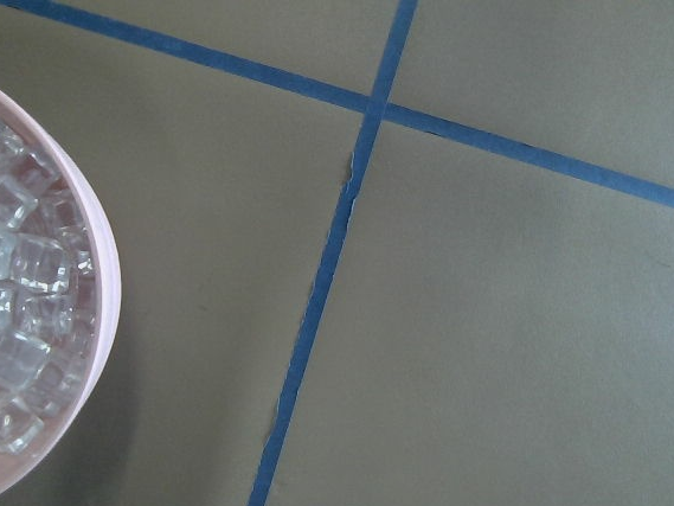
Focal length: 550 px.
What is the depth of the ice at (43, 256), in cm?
26.4
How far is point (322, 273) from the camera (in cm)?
31.7
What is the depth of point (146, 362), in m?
0.319
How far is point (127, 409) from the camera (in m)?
0.321
